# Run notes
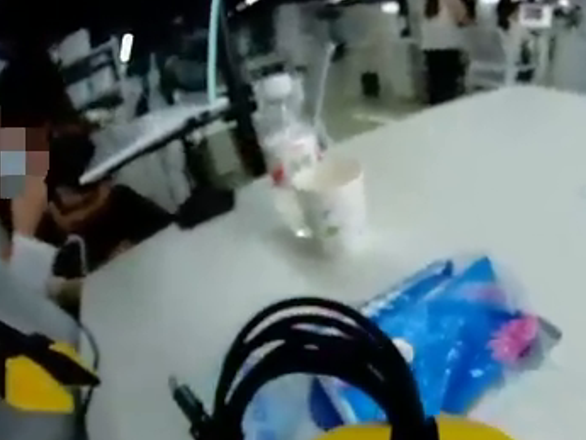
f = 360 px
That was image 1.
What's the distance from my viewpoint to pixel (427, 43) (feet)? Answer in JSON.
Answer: {"answer_ft": 9.2}
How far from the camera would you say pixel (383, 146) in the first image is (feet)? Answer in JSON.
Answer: {"answer_ft": 2.0}
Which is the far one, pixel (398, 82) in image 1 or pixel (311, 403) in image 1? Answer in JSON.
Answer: {"answer": "pixel (398, 82) in image 1"}
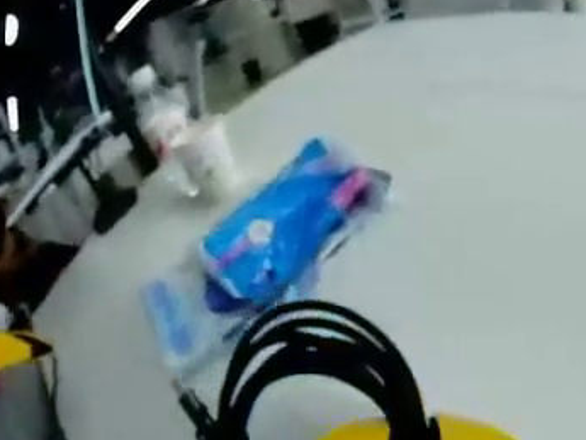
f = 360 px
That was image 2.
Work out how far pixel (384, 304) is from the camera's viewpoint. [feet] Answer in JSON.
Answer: {"answer_ft": 0.7}
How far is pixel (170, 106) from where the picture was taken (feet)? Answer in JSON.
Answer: {"answer_ft": 1.3}
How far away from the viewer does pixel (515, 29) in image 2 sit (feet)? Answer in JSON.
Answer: {"answer_ft": 1.8}
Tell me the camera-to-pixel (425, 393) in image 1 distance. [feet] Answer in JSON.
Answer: {"answer_ft": 0.6}
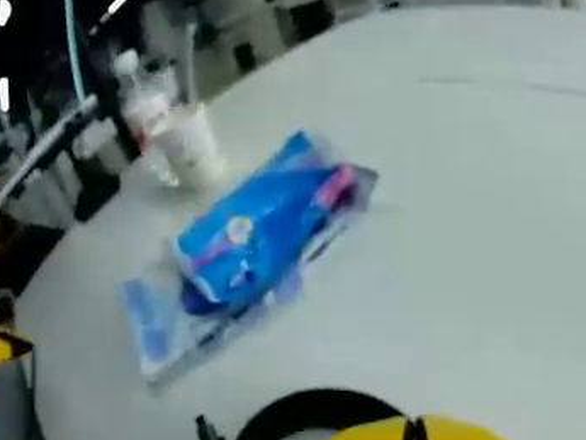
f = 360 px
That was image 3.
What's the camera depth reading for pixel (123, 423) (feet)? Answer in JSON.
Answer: {"answer_ft": 0.7}
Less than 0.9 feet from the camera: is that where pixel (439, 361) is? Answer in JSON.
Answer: {"answer": true}
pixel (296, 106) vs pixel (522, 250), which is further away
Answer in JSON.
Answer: {"answer": "pixel (296, 106)"}
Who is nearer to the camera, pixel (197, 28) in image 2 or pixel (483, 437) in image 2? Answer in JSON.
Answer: {"answer": "pixel (483, 437) in image 2"}
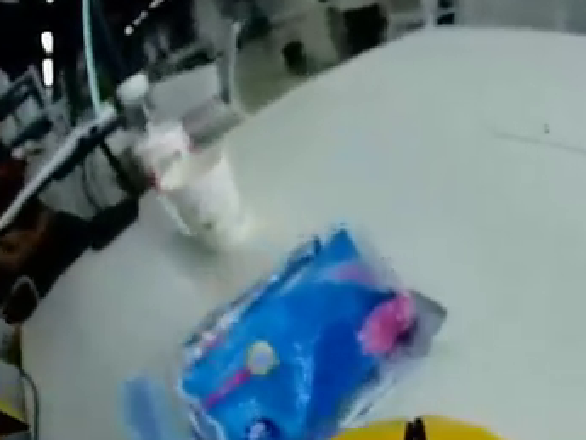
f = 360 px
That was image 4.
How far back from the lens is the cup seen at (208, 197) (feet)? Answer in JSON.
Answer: {"answer_ft": 1.0}
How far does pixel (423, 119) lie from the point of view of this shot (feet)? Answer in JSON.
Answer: {"answer_ft": 1.3}
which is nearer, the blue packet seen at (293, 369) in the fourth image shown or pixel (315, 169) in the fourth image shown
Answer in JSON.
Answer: {"answer": "blue packet seen at (293, 369) in the fourth image shown"}
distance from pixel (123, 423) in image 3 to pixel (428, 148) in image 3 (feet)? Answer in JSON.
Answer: {"answer_ft": 1.1}
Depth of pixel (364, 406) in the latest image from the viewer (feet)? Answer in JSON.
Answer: {"answer_ft": 0.5}
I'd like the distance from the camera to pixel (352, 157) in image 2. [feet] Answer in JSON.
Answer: {"answer_ft": 1.2}
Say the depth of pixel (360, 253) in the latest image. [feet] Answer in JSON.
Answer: {"answer_ft": 0.6}
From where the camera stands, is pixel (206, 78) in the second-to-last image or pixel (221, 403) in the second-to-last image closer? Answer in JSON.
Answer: {"answer": "pixel (221, 403) in the second-to-last image"}
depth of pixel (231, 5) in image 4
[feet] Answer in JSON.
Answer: {"answer_ft": 12.7}
